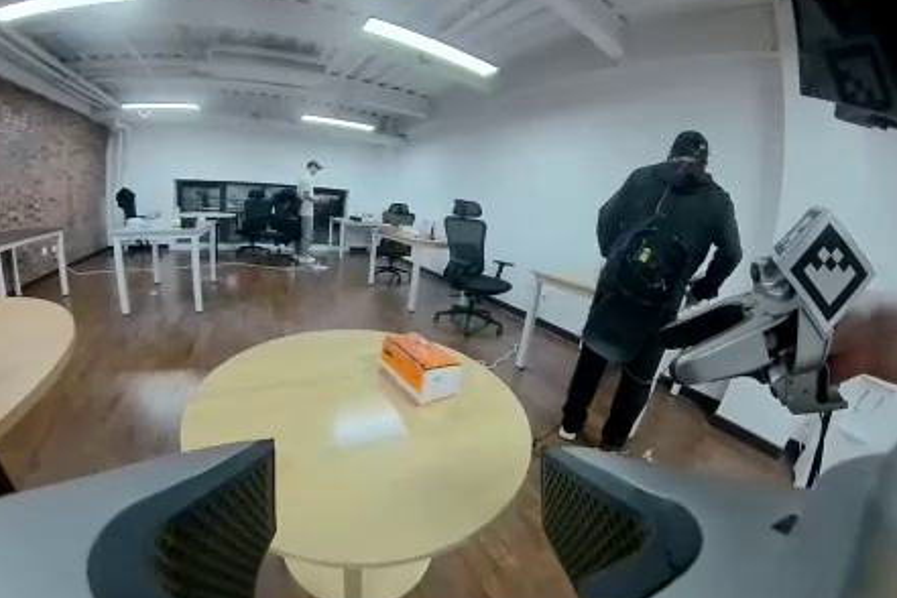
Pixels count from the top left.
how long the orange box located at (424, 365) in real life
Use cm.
15.9 cm
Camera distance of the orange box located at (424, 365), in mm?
518 mm
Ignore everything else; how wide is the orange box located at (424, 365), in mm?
105 mm
